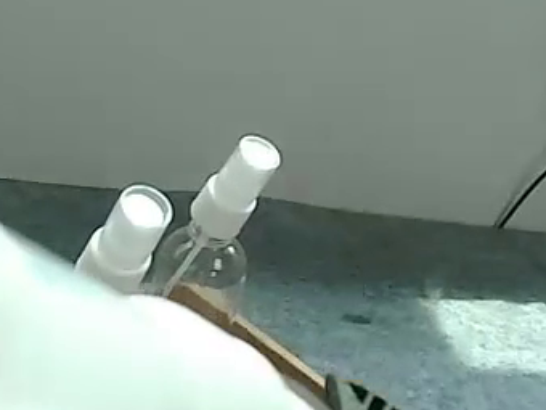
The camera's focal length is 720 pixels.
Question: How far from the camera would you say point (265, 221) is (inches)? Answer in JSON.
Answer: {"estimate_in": 20.6}

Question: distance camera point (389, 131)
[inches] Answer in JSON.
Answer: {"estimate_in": 21.1}

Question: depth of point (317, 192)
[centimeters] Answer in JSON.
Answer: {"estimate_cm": 55.2}

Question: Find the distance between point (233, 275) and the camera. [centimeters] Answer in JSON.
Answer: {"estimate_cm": 30.9}

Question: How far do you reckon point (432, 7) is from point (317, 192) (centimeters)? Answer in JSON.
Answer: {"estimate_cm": 15.1}

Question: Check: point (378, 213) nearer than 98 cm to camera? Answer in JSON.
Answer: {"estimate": true}

